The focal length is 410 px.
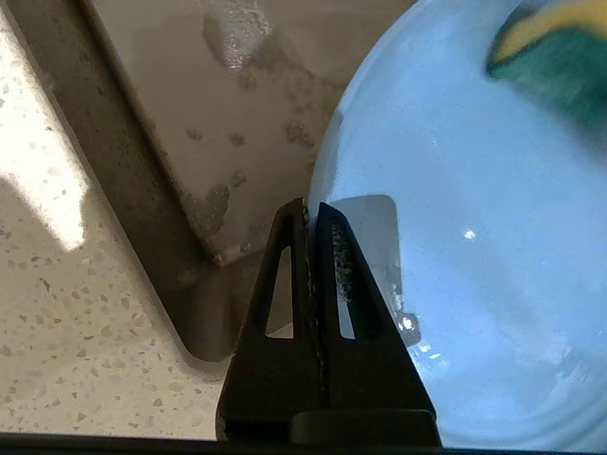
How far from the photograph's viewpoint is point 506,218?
181 mm

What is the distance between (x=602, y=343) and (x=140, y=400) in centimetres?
19.8

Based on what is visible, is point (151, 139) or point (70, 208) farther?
point (151, 139)

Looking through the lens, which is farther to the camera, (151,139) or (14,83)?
(151,139)

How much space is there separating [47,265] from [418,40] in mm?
155

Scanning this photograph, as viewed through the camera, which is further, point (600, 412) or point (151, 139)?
point (151, 139)

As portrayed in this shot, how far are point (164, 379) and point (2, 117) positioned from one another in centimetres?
11.6

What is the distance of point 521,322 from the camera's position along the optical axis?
0.184 meters

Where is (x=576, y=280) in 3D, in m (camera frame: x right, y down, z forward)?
(0.119, 0.023, 0.191)

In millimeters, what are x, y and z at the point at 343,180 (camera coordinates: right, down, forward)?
(13, -17, 147)

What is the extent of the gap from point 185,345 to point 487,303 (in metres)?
0.128

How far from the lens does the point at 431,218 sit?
168mm

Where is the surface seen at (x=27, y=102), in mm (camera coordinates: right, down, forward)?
(-103, -47, 143)

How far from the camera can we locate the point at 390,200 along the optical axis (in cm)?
15.9

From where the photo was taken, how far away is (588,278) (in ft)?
0.629

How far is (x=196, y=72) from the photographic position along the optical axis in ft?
1.114

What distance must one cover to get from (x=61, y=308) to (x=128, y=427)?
5.4 cm

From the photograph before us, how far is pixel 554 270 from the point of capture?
188 millimetres

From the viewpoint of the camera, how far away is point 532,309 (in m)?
0.185

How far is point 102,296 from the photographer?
151mm
